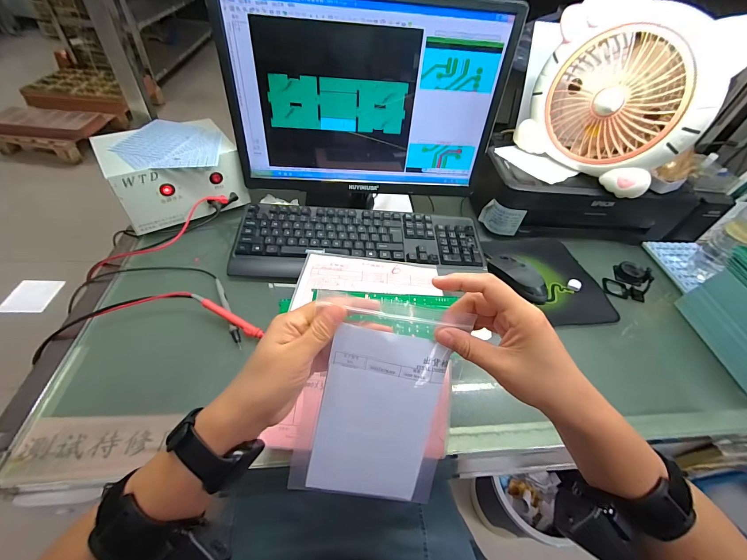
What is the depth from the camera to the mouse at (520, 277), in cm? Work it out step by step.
Opposite edges: (485, 255), (546, 301)
True size across the line of sight ≈ 13.4 cm
Size in pixels = √((546 - 485)² + (301 - 255)²) = 76 px
Focal length ≈ 320 px
Depth = focal length × true size / size in pixels = 320 × 13.4 / 76 = 56.4 cm
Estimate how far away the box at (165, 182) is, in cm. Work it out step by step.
Opposite edges: (111, 187), (237, 152)
True size across the line of sight ≈ 24.1 cm
Size in pixels = √((237 - 111)² + (187 - 152)²) = 131 px
Depth = focal length × true size / size in pixels = 320 × 24.1 / 131 = 58.9 cm
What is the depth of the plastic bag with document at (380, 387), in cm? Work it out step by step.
Opposite edges: (400, 301), (358, 495)
True size across the line of sight ≈ 18.3 cm
Size in pixels = √((400 - 358)² + (495 - 301)²) = 198 px
Depth = focal length × true size / size in pixels = 320 × 18.3 / 198 = 29.6 cm
